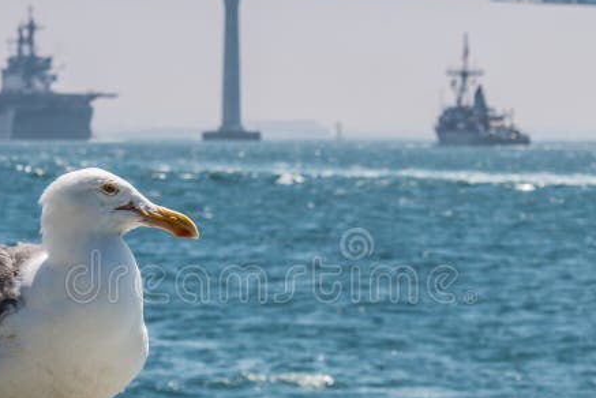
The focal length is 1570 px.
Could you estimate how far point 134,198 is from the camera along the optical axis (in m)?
4.39

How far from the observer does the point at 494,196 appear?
194 feet

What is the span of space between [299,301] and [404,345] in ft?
16.2

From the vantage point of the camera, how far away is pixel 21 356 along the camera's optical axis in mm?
4422

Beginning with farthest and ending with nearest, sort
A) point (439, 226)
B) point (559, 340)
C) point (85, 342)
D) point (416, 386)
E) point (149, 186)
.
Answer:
point (149, 186) → point (439, 226) → point (559, 340) → point (416, 386) → point (85, 342)

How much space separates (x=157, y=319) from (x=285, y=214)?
25001 millimetres

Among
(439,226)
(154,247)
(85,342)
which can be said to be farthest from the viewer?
(439,226)

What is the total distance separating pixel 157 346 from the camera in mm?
19522

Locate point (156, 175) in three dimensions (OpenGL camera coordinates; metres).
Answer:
(-6.70, 1.13, -74.07)

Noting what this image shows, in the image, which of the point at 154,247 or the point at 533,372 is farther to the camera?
the point at 154,247

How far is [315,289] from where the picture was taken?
26999 millimetres

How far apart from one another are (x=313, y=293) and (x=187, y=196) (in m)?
29.6

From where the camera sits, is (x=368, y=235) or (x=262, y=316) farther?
(x=368, y=235)

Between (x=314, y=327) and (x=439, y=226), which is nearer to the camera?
(x=314, y=327)

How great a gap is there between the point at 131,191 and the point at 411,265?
95.8 feet

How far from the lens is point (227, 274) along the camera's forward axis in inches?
1184

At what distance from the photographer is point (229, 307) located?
77.1 ft

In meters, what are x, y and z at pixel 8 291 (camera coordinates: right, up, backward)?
(-0.84, -0.27, -4.51)

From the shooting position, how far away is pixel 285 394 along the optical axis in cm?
1606

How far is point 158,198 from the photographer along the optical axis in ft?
173

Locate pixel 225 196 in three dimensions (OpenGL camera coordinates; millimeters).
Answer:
(-2595, 73, -56297)

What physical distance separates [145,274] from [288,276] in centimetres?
272

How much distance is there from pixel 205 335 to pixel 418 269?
12651mm
